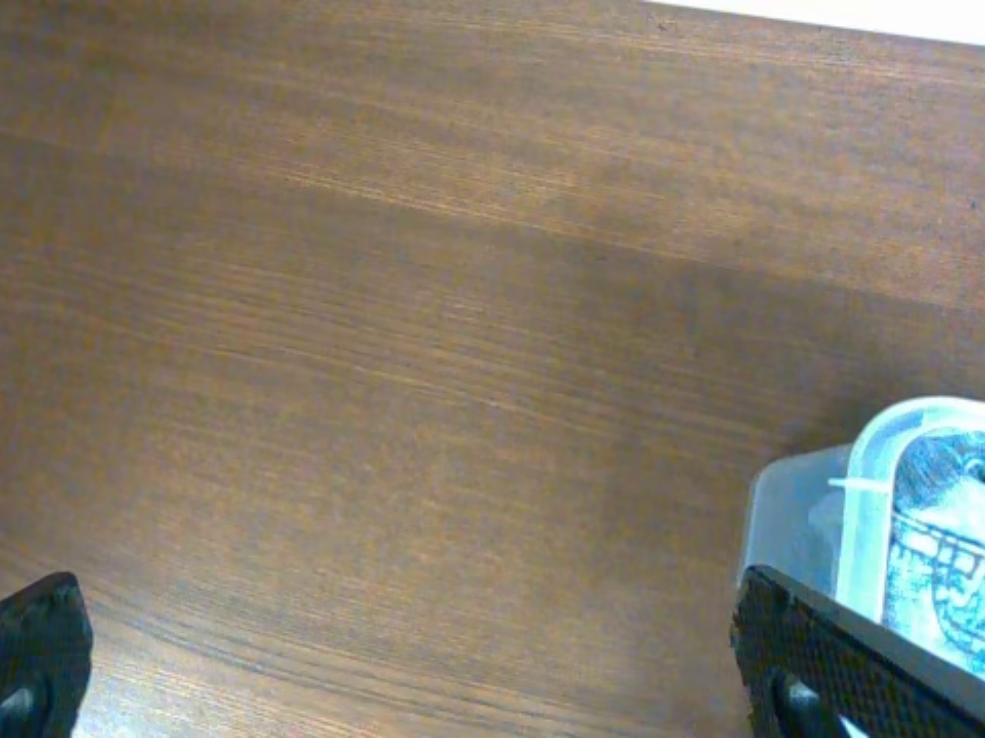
**Question:** Along the approach direction, how far must the gripper still advance to reach the garment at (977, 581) (cm)? A rough figure will do.
**Answer:** 10

**Question:** Measure the sideways offset of the garment from the jaws. Use cm. A rough figure will do. Use signs: + is right.
**Answer:** +19

